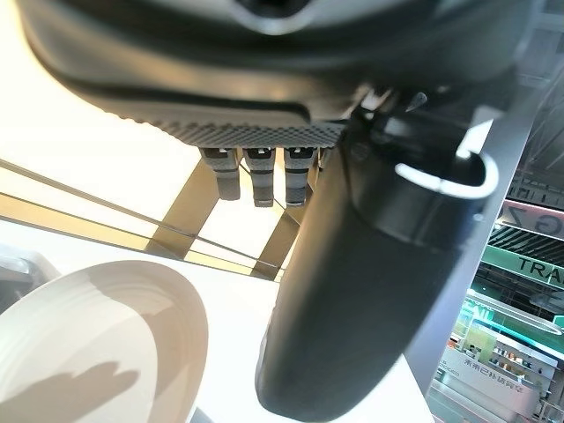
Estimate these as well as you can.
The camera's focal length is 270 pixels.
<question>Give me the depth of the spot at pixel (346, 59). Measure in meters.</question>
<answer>0.047 m</answer>
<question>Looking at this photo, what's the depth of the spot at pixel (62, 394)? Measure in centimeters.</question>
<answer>21.1 cm</answer>
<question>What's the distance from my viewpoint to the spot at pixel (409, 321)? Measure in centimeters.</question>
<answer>6.9 cm</answer>
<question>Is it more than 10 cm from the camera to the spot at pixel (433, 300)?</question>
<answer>no</answer>
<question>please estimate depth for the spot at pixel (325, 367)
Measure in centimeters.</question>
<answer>7.8 cm</answer>
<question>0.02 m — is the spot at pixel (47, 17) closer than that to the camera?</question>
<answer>no</answer>
